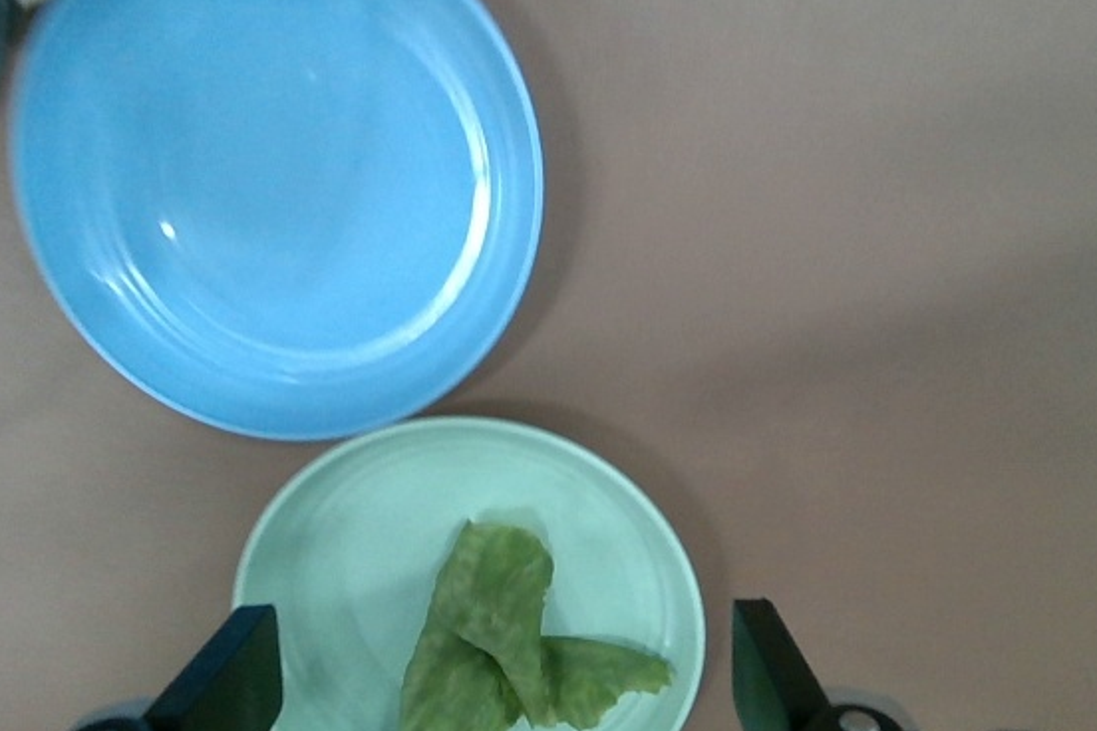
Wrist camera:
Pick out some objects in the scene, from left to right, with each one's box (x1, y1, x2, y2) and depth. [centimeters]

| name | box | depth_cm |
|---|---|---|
| green lettuce leaf | [429, 522, 556, 725] | 29.9 |
| green lettuce leaf | [543, 636, 672, 731] | 30.9 |

